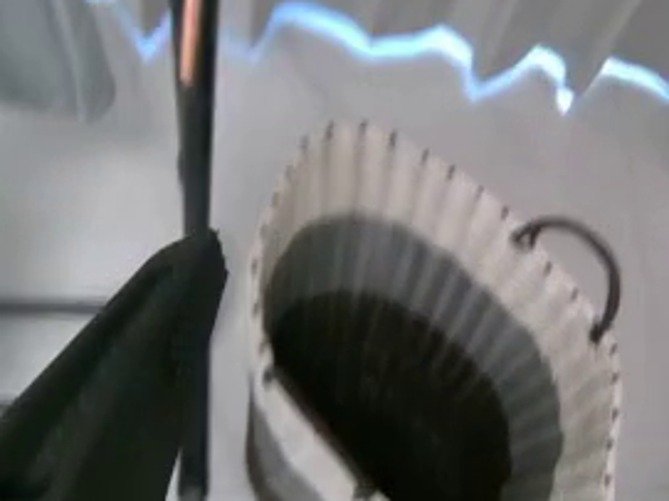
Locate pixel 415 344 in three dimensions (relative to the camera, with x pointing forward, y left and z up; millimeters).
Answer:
(1130, -116, -131)

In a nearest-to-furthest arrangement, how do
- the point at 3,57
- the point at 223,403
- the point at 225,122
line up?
the point at 3,57
the point at 223,403
the point at 225,122

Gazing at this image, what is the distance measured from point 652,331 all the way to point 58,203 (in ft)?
3.254

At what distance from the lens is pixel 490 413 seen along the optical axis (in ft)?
3.532

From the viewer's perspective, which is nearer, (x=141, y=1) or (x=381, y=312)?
(x=381, y=312)

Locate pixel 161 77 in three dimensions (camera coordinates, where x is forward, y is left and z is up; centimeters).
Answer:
(142.8, 28.4, 29.2)

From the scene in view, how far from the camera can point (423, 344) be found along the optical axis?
112.5 cm

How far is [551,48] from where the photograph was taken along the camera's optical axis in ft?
4.942

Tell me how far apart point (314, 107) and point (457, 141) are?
264 mm

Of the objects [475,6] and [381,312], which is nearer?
[381,312]

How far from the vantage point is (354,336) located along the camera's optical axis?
115.2 centimetres

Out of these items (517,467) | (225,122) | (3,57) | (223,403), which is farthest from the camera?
(225,122)

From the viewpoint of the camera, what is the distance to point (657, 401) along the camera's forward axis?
1.286 meters

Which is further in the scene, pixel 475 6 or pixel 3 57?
pixel 475 6

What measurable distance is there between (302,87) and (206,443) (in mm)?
655

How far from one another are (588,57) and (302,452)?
101.8 cm

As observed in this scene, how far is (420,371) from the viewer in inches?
44.72

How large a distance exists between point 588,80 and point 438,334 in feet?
2.232

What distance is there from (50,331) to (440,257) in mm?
569

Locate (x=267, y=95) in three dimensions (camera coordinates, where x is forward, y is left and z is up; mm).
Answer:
(1444, 110, 271)

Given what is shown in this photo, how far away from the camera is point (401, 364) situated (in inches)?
45.14

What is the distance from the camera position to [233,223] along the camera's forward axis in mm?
1317

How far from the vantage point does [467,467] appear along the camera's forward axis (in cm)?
107.8
